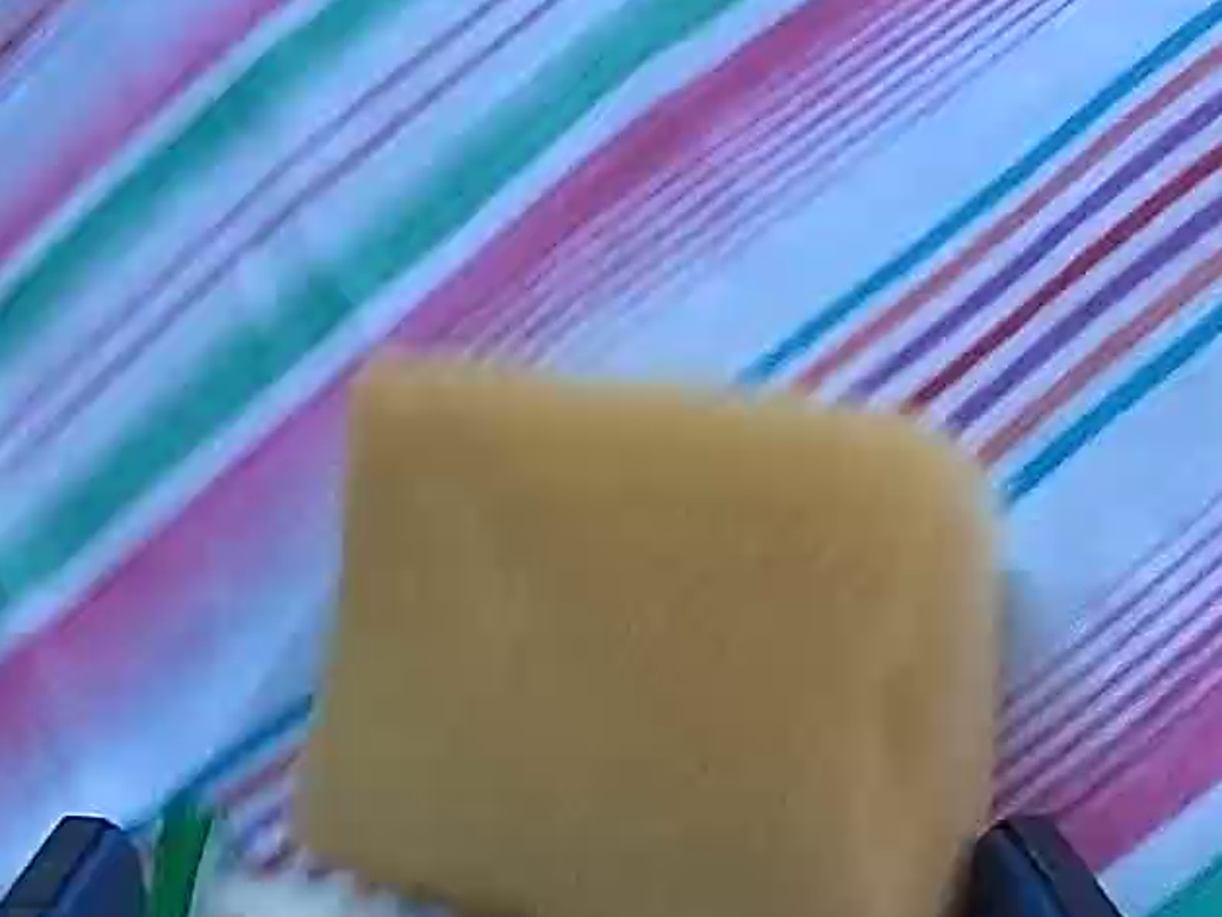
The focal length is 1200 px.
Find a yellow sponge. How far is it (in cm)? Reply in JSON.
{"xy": [658, 697], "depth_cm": 10.3}
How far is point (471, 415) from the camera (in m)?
0.120
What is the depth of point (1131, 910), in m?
0.110
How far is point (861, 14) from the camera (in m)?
0.151
